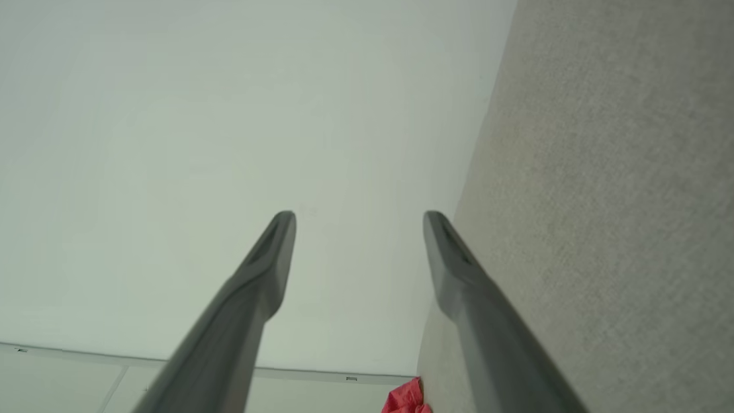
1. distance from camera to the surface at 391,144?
24.4 in
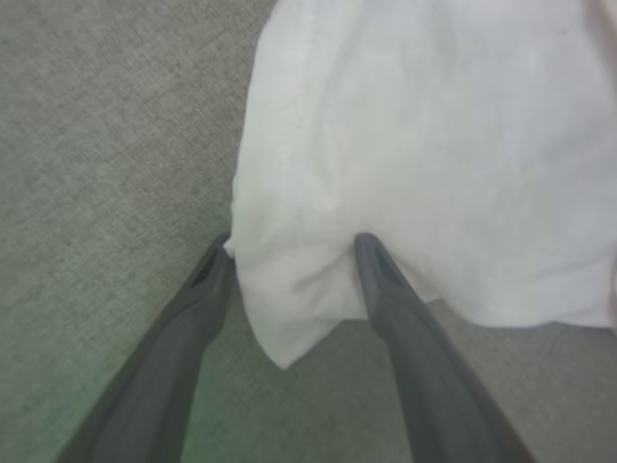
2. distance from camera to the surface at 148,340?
2.6 in
